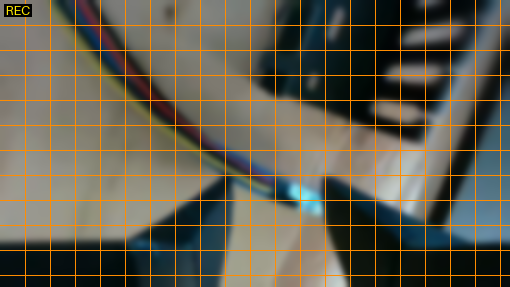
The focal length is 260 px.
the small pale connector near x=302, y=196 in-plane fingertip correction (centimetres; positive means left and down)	-1.3, 1.2
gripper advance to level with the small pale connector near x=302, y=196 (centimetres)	1.2
